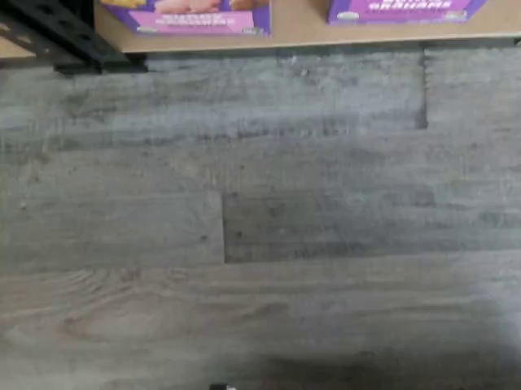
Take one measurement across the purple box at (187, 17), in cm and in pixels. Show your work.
True size ≈ 13.7 cm
Edges: (116, 17), (270, 17)
Size in pixels = 270 - 116 = 154 px
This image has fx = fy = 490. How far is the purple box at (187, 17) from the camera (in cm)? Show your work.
Distance = focal length × true size / size in pixels = 490 × 13.7 / 154 = 43.6 cm
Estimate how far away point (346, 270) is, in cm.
57.2
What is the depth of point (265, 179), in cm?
57.5
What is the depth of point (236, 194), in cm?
57.7
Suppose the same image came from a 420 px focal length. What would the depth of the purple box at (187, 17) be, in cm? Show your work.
Distance = focal length × true size / size in pixels = 420 × 13.7 / 154 = 37.4 cm
